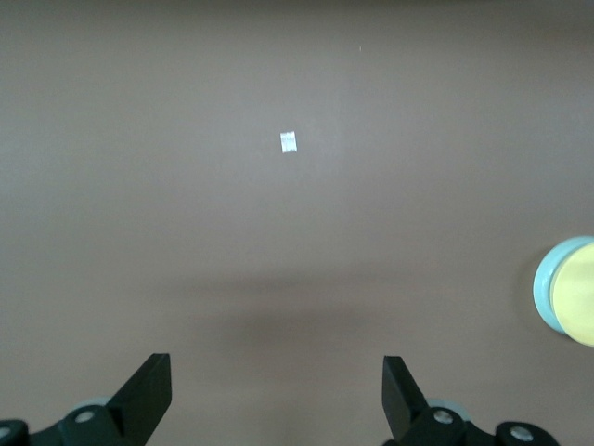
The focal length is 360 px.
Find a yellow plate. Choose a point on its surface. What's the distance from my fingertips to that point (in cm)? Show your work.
Where the fingertips would meet: pixel (277, 363), depth ≈ 16.4 cm
Yellow plate: pixel (572, 296), depth ≈ 60.7 cm
Forward = object depth − fingertip depth = 60.7 − 16.4 = 44.3 cm
Right of the fingertips ≈ 47.4 cm
Down from the fingertips ≈ 5.7 cm
Straight-line distance = √(forward² + right² + down²) = √(44.3² + 47.4² + 5.7²) = 65.1 cm
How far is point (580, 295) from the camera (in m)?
0.61
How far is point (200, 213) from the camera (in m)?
0.61
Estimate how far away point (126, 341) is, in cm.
62.9
